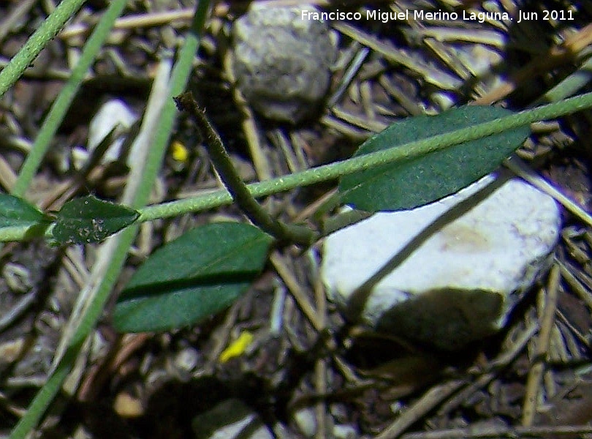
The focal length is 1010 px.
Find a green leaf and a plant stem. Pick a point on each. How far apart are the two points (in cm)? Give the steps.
Green leaf: pixel (433, 164), depth ≈ 10.2 cm
Plant stem: pixel (237, 182), depth ≈ 8.9 cm
Gap across the image ≈ 1.9 cm
Depth gap = 10.2 − 8.9 = 1.3 cm
Straight-line distance = √(gap across the image² + depth gap²) = √(1.9² + 1.3²) = 2.3 cm
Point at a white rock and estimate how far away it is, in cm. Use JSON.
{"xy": [447, 264], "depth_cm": 12.5}
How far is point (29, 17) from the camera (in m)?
0.148
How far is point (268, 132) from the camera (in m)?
0.142
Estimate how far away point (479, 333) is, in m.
0.128
